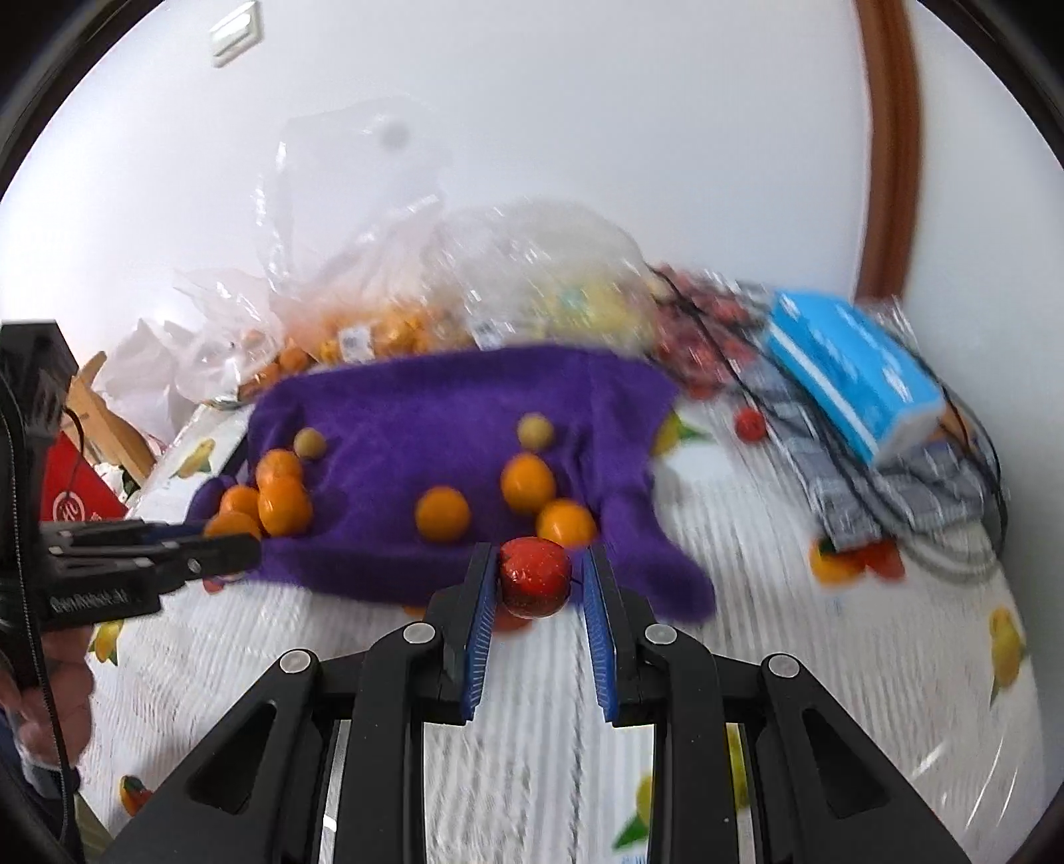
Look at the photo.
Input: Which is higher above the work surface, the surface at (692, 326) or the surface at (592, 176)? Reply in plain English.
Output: The one that's higher is the surface at (592, 176).
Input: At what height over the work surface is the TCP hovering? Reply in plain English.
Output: The fingertips are 9.2cm off the work surface.
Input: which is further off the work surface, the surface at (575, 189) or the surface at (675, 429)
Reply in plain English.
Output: The one that's higher is the surface at (575, 189).
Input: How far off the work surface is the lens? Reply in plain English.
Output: The camera is 20.8cm above the work surface.
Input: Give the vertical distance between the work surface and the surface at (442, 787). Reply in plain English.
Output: Relative to the work surface, the height of the surface at (442, 787) is 0.0cm.
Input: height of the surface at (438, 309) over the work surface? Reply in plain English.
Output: The surface at (438, 309) is 6.2cm above the work surface.
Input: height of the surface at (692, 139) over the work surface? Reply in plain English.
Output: Measured up from the work surface, the surface at (692, 139) is at 19.7cm.
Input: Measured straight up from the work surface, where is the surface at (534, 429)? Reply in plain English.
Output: Relative to the work surface, the height of the surface at (534, 429) is 2.0cm.
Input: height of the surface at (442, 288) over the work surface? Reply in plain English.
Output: The surface at (442, 288) is 8.2cm above the work surface.
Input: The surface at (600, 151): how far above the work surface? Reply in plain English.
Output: Measured up from the work surface, the surface at (600, 151) is at 17.9cm.
